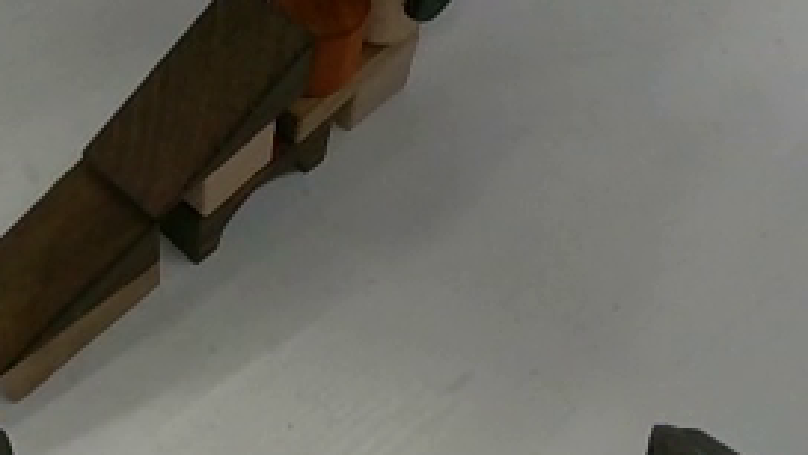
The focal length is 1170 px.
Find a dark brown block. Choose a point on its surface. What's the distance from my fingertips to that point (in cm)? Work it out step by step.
Where the fingertips would meet: pixel (321, 452), depth ≈ 14.9 cm
Dark brown block: pixel (230, 72), depth ≈ 31.5 cm
Forward = object depth − fingertip depth = 31.5 − 14.9 = 16.6 cm
Right of the fingertips ≈ -3.1 cm
Down from the fingertips ≈ -8.4 cm
Total distance = √(forward² + right² + down²) = √(16.6² + (-3.1)² + (-8.4)²) = 18.9 cm
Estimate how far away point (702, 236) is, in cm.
40.8
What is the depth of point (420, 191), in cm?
40.0
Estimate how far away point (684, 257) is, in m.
0.404
